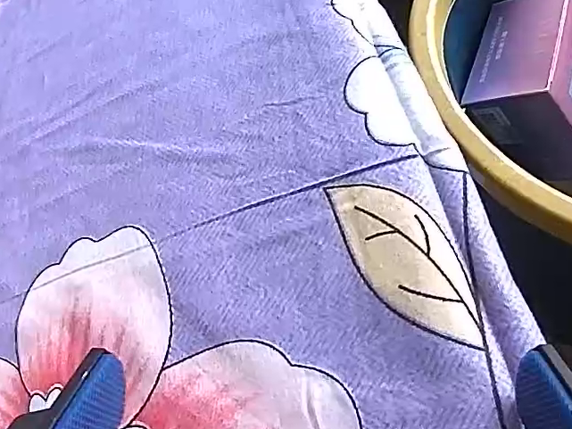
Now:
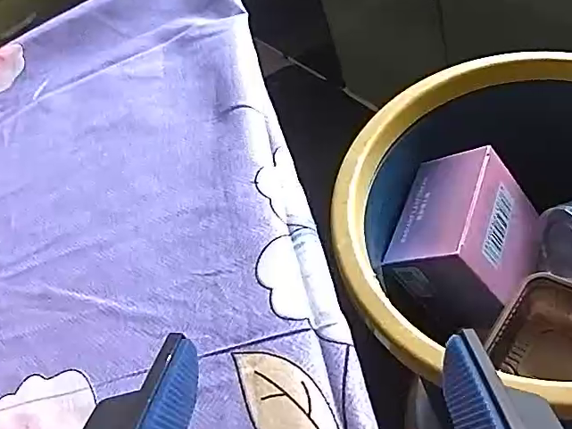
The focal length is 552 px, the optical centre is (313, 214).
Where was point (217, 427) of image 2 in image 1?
[312, 278]
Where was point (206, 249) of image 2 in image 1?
[281, 77]
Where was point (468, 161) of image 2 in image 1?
[547, 0]
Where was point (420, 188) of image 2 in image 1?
[496, 28]
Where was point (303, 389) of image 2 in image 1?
[418, 224]
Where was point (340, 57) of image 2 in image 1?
out of view
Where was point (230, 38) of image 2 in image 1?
out of view
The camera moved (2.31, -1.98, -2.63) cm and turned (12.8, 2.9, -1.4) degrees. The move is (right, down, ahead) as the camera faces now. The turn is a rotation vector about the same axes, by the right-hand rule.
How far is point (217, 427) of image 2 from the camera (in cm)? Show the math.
Same point in image 1: (312, 278)
Lens distortion: too large to triangulate
Estimated depth: about 17.0 cm
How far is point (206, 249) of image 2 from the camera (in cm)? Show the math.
Same point in image 1: (281, 77)
Lens distortion: small
With the camera's turn undone = (281, 77) rotated by (-12.8, -2.9, 1.4) degrees = (256, 202)
Disparity in x = 256 - 206 = 50 px
Pixels from centre = 256 - 313 = -57 px
Depth = (focal length * move right - pixels from centre * move ahead) / disparity = (552 * 2.31 - (-57) * (-2.63)) / 50 = (1275.12 - 149.91) / 50 = 1125.21 / 50 = 22.5 cm
